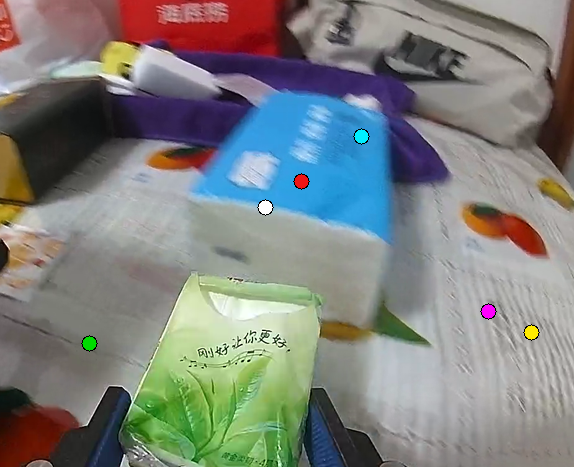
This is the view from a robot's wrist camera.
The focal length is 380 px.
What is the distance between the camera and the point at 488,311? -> 20 cm from the camera.
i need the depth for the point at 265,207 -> Roughly 15 cm.
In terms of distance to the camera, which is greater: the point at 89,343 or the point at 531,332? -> It's the point at 531,332.
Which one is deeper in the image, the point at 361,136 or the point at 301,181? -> the point at 361,136
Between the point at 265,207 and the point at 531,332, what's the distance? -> Estimated: 17 cm.
